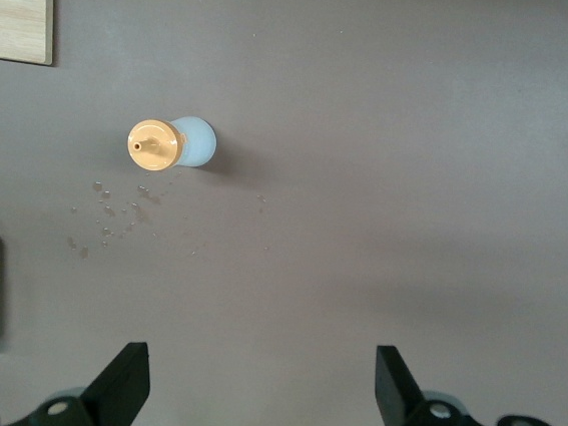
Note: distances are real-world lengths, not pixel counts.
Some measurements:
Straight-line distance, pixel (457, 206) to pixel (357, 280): 185 mm.
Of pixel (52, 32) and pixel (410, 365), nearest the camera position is pixel (52, 32).
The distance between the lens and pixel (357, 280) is 597 mm.
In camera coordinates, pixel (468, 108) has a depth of 542 mm.
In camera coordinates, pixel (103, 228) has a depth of 595 mm.
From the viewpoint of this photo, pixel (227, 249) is 594 mm away.
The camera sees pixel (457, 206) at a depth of 569 mm.
